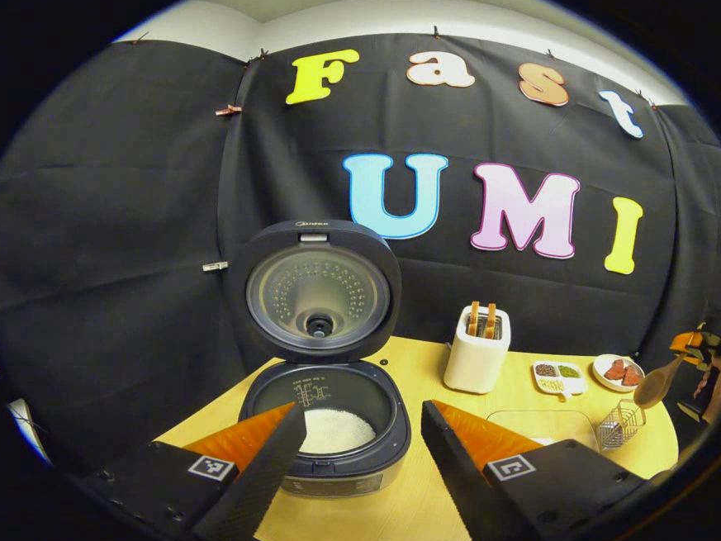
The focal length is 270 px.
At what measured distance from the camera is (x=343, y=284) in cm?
35.2

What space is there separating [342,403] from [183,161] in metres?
0.97

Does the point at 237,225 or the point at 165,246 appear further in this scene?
the point at 237,225

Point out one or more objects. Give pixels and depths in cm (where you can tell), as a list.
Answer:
- small wire-mesh chopstick holder (618, 424)
- round dark-grey rice cooker (324, 429): 35.4 cm
- pale wooden table (414, 511)

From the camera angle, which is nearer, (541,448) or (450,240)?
(541,448)

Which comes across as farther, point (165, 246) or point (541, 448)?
point (165, 246)

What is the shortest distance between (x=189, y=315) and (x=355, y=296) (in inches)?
29.10

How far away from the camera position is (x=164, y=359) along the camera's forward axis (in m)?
0.66

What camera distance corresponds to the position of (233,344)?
37.76 inches

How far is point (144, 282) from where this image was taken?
616 mm

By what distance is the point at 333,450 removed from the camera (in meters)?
0.31

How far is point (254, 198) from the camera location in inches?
35.83

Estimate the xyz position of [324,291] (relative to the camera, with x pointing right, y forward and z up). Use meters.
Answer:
(-0.049, 0.359, -0.033)

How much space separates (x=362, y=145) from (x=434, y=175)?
0.26 metres

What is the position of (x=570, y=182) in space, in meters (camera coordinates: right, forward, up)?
(0.631, 0.569, 0.320)

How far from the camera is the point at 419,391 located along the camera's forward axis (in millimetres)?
531

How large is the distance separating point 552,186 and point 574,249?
229 mm

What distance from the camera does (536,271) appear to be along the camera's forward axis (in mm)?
663
